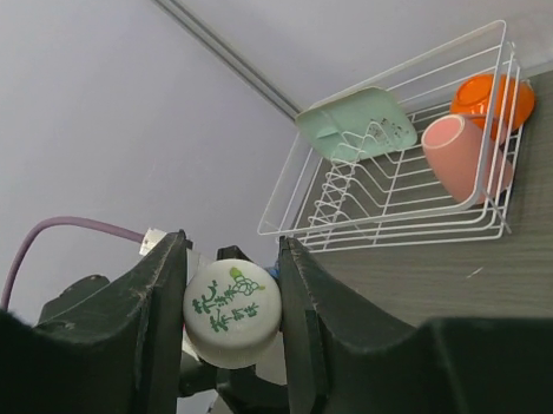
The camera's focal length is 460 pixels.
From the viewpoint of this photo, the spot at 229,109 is 98.2 centimeters away.
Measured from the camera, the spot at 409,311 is 63.0 centimeters away.
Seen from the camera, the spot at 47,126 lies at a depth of 76.0 centimeters.
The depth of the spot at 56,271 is 75.5 centimeters.
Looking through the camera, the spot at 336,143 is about 87.7 centimeters away.
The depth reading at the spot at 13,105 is 72.9 centimeters.
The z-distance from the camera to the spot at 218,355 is 12.6 centimeters.
